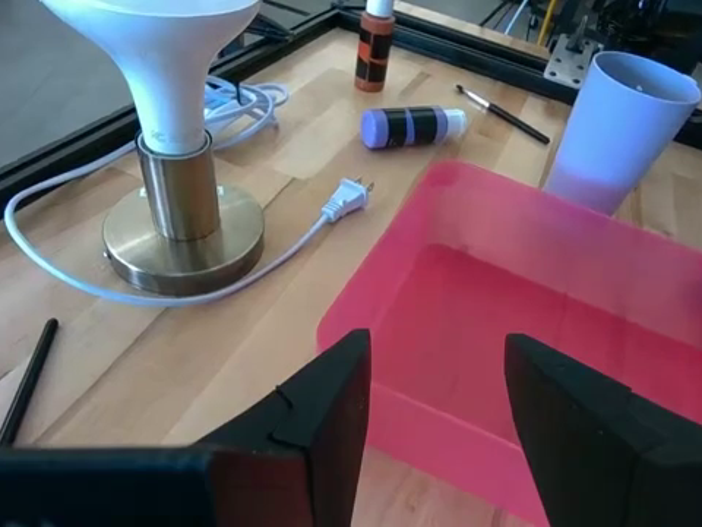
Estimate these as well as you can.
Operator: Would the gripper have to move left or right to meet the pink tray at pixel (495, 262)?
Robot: Right, I think.
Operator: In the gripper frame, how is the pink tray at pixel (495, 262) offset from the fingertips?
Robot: Go 6.2 cm right, 6.1 cm down and 23.6 cm forward.
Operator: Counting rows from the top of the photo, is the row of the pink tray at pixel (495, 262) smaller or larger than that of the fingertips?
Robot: The row number is smaller for the pink tray at pixel (495, 262).
